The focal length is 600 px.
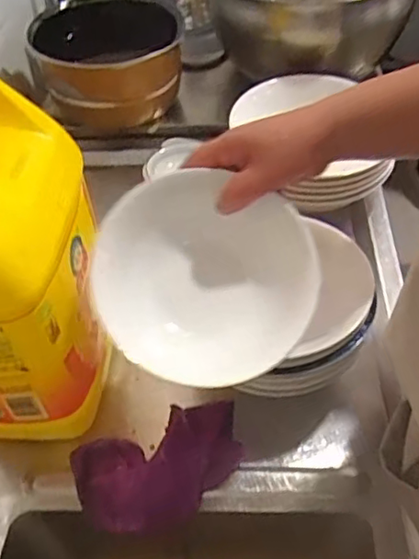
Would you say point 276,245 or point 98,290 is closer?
point 98,290

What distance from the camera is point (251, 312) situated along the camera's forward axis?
491 mm

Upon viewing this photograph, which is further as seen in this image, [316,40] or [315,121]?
[316,40]

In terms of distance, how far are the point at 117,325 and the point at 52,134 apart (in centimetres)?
15.9

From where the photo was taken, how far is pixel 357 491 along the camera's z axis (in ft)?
1.667

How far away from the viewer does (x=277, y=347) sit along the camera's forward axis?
0.449m

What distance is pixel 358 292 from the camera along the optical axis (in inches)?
25.30

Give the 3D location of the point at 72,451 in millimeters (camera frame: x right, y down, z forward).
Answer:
(-124, 155, 539)

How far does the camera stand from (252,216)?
1.661 feet

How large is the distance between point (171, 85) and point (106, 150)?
0.131m

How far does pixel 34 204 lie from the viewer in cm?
44.0

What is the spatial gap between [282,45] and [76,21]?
0.301 metres

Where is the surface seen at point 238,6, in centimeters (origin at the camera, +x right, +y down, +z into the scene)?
(3.6, -33.5, 74.6)

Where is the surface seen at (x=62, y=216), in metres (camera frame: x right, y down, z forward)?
(-0.112, -0.048, 0.459)

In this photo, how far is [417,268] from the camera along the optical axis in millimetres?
311

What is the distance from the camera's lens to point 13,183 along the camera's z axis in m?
0.432

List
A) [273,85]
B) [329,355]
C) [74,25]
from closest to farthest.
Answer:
[329,355] < [273,85] < [74,25]

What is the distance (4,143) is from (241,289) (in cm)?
21.3

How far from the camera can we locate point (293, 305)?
0.491m

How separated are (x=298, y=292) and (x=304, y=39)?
0.412 m

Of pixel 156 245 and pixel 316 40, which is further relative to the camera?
pixel 316 40

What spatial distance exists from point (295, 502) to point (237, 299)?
182 millimetres

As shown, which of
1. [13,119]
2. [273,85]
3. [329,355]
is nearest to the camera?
[13,119]
